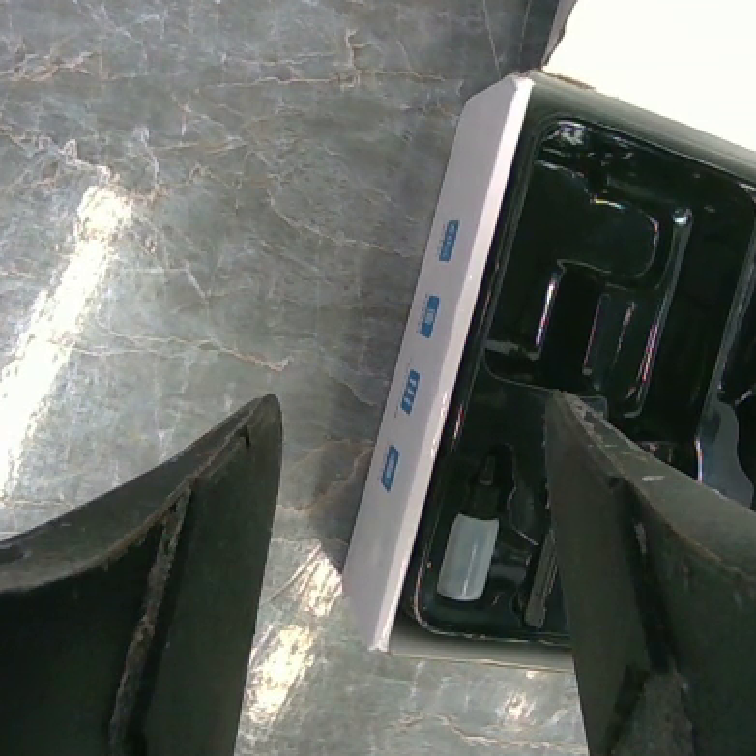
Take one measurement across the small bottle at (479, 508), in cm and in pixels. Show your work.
Physical size ≈ 5.5 cm
Edge pixels: (456, 600), (493, 456)
Size in pixels = √((493 - 456)² + (600 - 456)²) = 149 px
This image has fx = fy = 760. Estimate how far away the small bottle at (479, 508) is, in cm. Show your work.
Depth = focal length × physical size / size in pixels = 760 × 5.5 / 149 = 28.1 cm
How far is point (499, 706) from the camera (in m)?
0.349
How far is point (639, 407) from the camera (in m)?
0.328
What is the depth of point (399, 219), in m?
0.309
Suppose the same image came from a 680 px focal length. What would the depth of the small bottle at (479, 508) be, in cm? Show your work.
Depth = focal length × physical size / size in pixels = 680 × 5.5 / 149 = 25.1 cm
